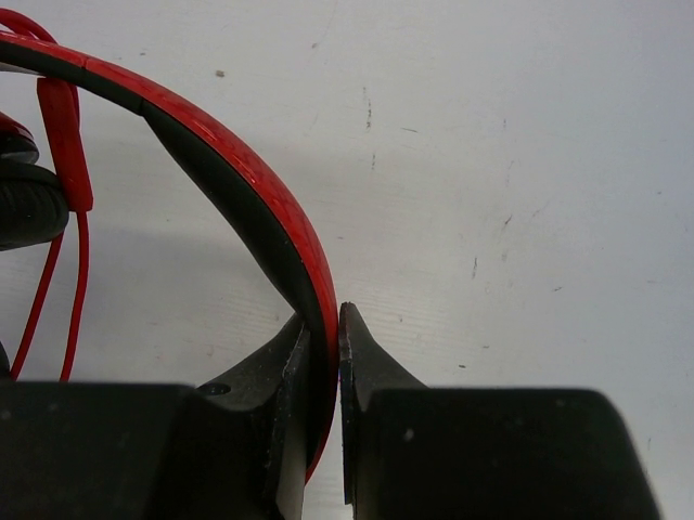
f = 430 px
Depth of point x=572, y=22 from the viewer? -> 351 millimeters.
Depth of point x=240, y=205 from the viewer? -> 105 millimeters.
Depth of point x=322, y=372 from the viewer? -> 117 millimeters.
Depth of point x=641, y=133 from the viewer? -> 338 millimeters.
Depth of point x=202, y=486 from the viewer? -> 41 millimeters.
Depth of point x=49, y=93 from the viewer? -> 117 millimeters.
